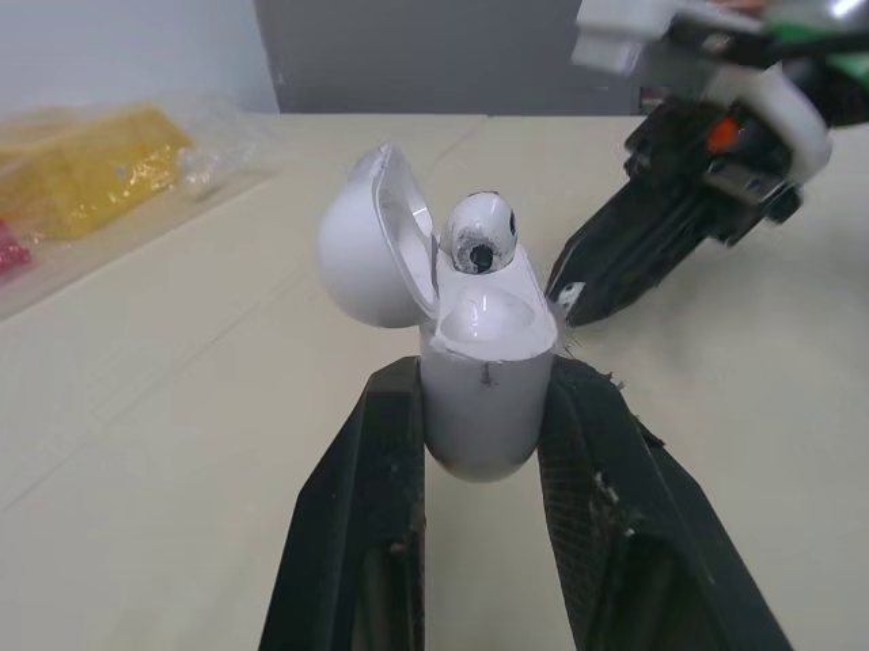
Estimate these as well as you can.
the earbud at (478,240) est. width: 1 centimetre.
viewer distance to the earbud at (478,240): 8 centimetres.
